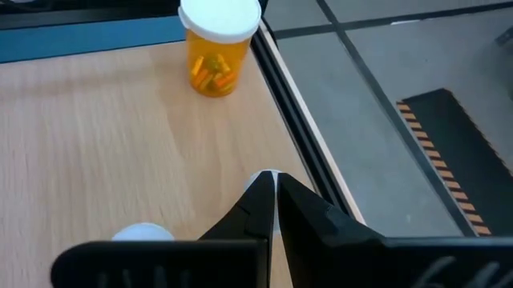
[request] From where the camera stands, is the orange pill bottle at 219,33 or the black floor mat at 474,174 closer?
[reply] The orange pill bottle is closer.
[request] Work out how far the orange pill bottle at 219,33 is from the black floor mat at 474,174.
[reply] Approximately 180.9 centimeters.
